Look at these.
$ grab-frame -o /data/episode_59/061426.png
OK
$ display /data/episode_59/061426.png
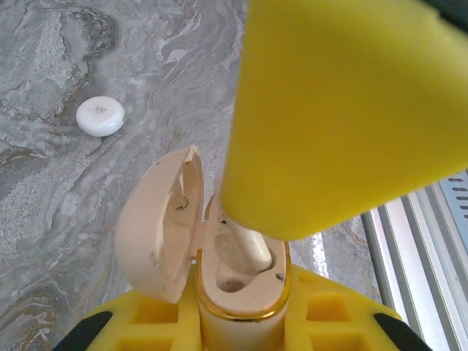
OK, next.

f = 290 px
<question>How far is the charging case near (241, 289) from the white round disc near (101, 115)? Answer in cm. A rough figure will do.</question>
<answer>29 cm</answer>
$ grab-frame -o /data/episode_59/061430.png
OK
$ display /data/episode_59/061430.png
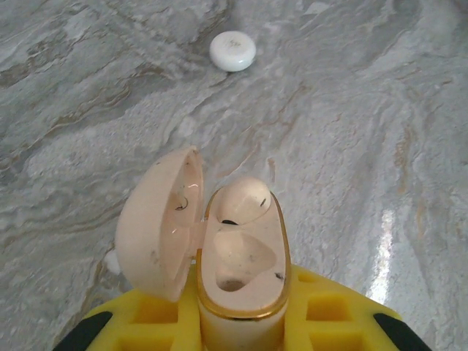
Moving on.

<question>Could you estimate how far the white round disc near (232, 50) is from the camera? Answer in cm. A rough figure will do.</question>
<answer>30 cm</answer>
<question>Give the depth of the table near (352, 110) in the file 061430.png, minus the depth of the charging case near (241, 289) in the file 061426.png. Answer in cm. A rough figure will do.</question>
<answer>22 cm</answer>
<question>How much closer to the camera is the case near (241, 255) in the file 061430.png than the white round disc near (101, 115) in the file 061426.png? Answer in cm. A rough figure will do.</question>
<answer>23 cm</answer>
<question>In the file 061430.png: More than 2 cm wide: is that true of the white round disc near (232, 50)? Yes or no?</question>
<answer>yes</answer>
